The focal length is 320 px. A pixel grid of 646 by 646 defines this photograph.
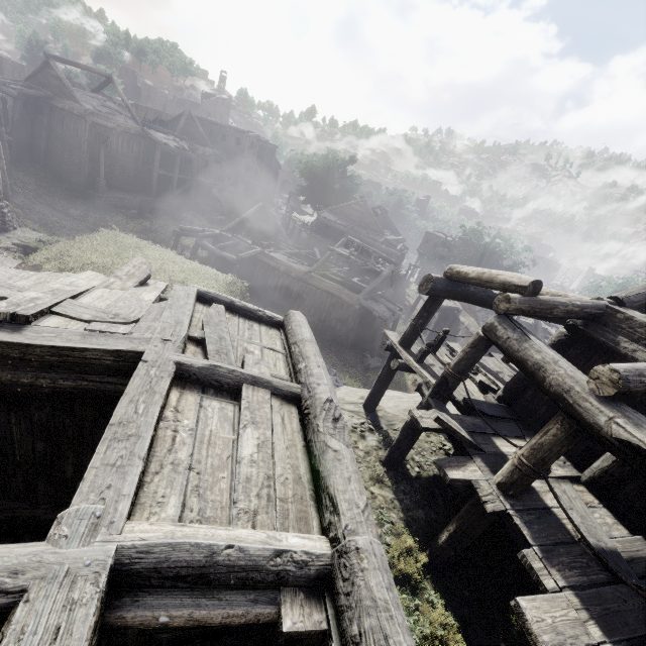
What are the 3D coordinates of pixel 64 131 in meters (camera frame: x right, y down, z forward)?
(-21.99, -16.25, 27.44)

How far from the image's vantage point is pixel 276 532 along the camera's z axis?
287 cm

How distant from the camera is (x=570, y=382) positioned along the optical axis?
15.4 ft

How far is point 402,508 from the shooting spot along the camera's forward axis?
24.5 feet

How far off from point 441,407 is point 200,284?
1369 centimetres

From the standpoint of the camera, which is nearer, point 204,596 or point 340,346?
point 204,596

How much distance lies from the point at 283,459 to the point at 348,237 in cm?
2554

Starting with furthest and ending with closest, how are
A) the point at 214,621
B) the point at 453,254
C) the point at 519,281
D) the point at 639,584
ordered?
the point at 453,254, the point at 519,281, the point at 639,584, the point at 214,621

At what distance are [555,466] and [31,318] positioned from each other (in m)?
8.77

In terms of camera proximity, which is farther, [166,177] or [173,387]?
[166,177]

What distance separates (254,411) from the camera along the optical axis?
4004mm

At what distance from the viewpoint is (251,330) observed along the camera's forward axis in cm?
592

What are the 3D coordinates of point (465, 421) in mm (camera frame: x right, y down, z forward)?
(2995, 2064, 6773)

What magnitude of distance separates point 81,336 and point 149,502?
2.37m

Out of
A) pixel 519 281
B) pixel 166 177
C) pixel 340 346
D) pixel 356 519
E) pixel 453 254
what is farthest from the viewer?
pixel 453 254

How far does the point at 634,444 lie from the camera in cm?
382

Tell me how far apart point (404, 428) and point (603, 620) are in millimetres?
4346

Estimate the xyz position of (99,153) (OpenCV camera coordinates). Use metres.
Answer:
(-18.39, -13.90, 26.56)

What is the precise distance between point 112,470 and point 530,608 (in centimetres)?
490

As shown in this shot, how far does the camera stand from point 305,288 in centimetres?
2469

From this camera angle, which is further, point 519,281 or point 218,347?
point 519,281

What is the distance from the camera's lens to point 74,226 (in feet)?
78.2

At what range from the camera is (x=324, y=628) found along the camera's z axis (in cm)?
254
